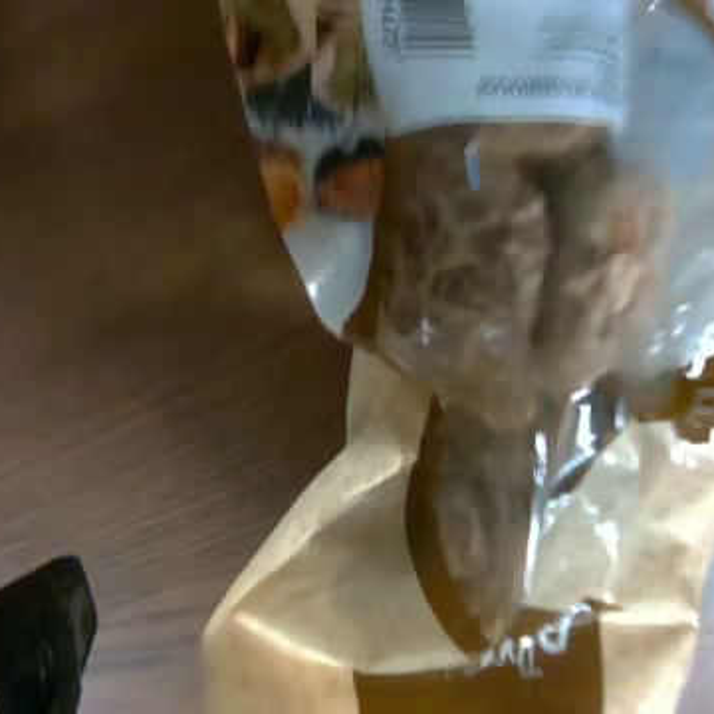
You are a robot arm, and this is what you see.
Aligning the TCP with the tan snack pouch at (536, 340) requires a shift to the right.
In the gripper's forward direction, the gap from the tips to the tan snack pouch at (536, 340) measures 0.033m.
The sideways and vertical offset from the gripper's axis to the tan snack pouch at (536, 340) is 0.022m to the right and 0.026m up.
